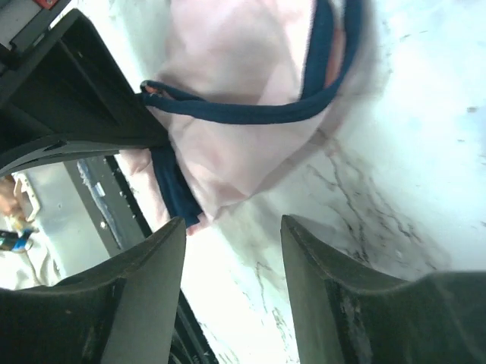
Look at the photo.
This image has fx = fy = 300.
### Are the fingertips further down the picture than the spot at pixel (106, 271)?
no

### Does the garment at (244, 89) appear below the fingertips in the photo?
no

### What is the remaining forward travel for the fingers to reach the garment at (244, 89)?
4.0 centimetres

